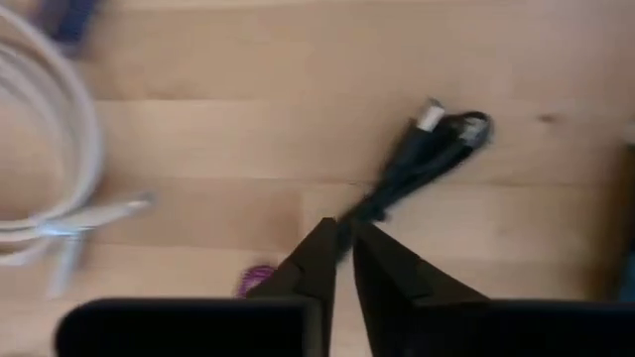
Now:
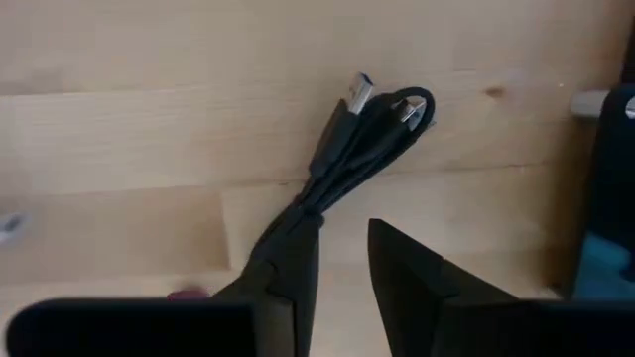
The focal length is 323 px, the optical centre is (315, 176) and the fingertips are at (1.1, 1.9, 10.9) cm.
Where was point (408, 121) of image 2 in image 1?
[465, 138]
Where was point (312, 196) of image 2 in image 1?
[379, 195]
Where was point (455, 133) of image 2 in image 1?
[511, 151]
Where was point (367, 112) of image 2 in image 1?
[433, 129]
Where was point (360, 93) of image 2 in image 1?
[428, 113]
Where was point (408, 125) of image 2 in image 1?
[466, 141]
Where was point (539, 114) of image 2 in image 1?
[590, 140]
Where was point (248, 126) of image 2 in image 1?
[332, 133]
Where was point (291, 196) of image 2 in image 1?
[361, 194]
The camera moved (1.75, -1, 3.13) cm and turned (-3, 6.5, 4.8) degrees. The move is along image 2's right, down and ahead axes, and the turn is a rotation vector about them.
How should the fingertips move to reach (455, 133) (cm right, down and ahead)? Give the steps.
Match in image 1: (511, 151)
Lens distortion: small
Corrected for the turn = (511, 151) rotated by (3, -6.5, -4.8) degrees = (462, 122)
Parallax in y = 122 - 133 = -11 px
Pixels from centre = 122 - 176 = -54 px
Depth = (focal length · move down - pixels from centre · move ahead) / parallax = (323 · (-1) - (-54) · 3.13) / (-11) = (-323 - (-169.02)) / (-11) = -153.98 / (-11) = 14.0 cm
Right of the camera = (x - centre x) · depth / focal length = (455 - 315) · 14.0 / 323 = 6.1 cm
Down from the camera = (y - centre y) · depth / focal length = (133 - 176) · 14.0 / 323 = -1.9 cm
From the fingertips = (right, down, depth) - fingertips = (6.1, -1.9, 14.0) - (1.1, 1.9, 10.9) = (5.0, -3.8, 3.1) cm
Would the fingertips close on that exact spot? no
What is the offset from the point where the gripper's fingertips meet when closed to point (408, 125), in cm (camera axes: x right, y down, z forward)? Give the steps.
Match in image 1: (466, 141)
Lens distortion: small, but the shift is too small to rely on once the turn is undone
Depth by eye ≈ 13.5 cm
Right of the camera = (x - centre x) · depth / focal length = (408 - 315) · 13.5 / 323 = 3.9 cm
Down from the camera = (y - centre y) · depth / focal length = (125 - 176) · 13.5 / 323 = -2.1 cm
From the fingertips = (right, down, depth) - fingertips = (3.9, -2.1, 13.5) - (1.1, 1.9, 10.9) = (2.8, -4.0, 2.6) cm
Would the fingertips close on that exact spot? no
